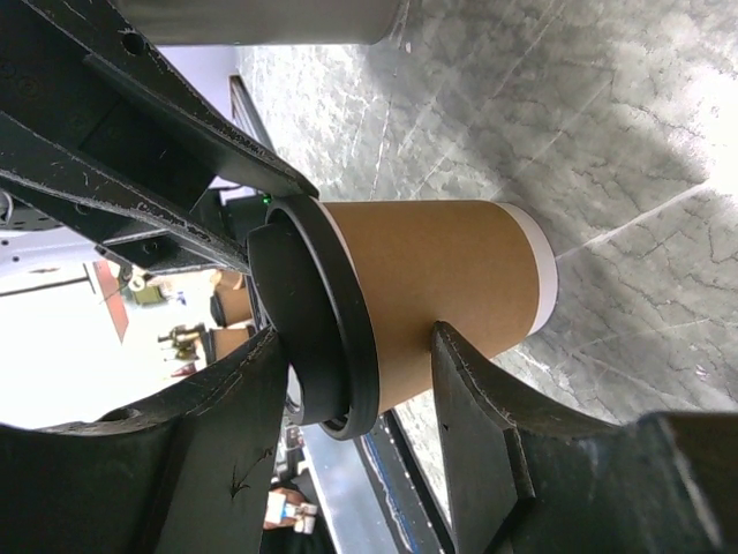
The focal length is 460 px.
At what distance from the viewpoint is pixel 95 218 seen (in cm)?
17.8

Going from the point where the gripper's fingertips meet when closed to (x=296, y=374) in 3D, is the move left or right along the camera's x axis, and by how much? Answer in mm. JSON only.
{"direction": "left", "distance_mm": 18}

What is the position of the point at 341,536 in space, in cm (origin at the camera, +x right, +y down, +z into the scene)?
(-5.8, 42.6, 73.3)

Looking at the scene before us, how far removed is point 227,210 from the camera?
0.582 m

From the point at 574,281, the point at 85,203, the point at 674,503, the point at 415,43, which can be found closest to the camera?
the point at 674,503

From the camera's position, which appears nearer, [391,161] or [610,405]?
[610,405]

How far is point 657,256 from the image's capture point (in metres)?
0.139

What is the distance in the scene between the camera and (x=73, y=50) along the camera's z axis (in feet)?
0.534

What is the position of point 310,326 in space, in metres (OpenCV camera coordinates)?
(-0.019, 0.015, 0.131)

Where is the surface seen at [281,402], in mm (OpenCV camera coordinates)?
(-26, 35, 124)

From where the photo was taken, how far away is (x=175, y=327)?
2.893m

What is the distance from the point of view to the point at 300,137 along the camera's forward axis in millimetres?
469

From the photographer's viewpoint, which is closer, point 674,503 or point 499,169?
point 674,503

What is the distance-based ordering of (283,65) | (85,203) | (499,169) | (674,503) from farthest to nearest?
(283,65), (499,169), (85,203), (674,503)

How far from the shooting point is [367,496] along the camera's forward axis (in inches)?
20.28

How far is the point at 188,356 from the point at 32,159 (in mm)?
2949

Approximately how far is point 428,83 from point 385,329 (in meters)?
0.152

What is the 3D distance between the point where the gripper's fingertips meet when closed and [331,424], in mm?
38

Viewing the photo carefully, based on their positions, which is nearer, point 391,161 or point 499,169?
point 499,169

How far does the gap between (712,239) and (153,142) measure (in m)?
0.205

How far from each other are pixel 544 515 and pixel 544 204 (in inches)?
5.63

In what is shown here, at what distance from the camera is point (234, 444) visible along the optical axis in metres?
0.086

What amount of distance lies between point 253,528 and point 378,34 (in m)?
0.255

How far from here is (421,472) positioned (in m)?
0.359

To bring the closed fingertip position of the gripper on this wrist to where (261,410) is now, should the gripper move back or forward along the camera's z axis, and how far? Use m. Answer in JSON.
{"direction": "back", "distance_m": 0.045}

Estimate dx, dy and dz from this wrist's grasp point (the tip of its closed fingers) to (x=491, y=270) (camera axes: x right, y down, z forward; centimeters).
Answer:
(4.6, -2.0, 1.1)

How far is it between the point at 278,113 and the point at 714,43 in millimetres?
483
